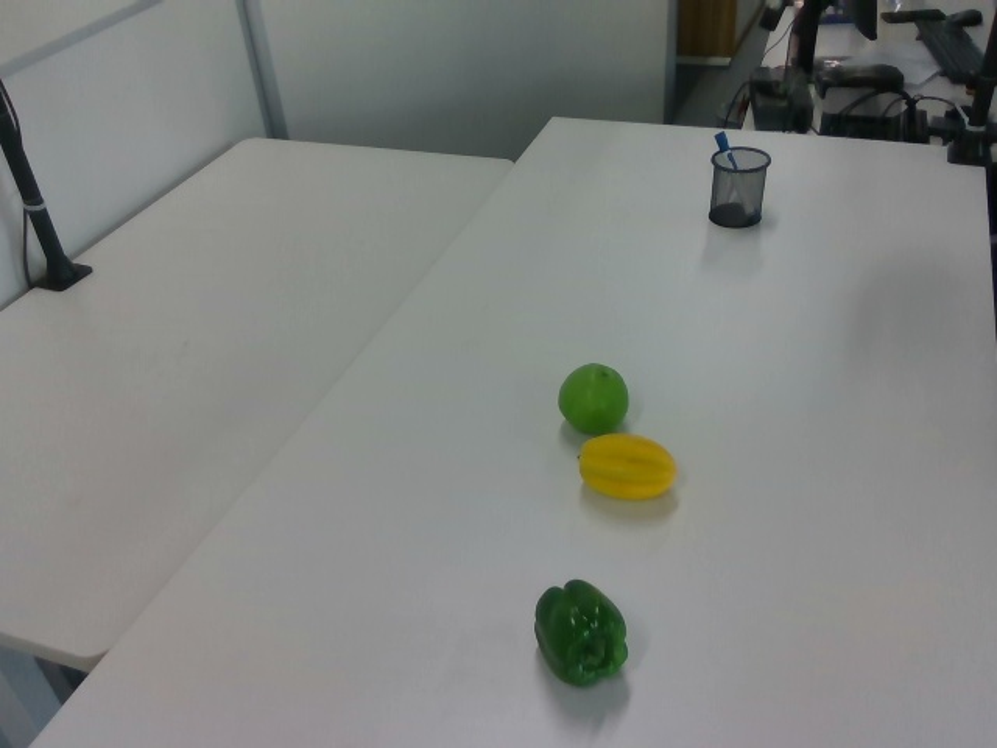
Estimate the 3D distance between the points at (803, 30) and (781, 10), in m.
0.09
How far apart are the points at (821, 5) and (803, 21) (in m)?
0.03
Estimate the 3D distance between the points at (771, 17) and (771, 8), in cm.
1.1
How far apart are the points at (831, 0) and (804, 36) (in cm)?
5.2
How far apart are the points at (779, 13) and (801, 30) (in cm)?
9.4
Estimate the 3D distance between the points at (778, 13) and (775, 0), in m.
0.01
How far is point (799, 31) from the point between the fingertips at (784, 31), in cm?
4.3
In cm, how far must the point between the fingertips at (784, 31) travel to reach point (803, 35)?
4.3
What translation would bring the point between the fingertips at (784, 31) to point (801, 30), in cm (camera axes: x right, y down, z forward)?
3.0, -1.2, 2.8
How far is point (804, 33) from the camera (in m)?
1.20
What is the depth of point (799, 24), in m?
1.20
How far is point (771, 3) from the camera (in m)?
1.12
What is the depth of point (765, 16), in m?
1.13
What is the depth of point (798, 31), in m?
1.21
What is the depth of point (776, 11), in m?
1.12
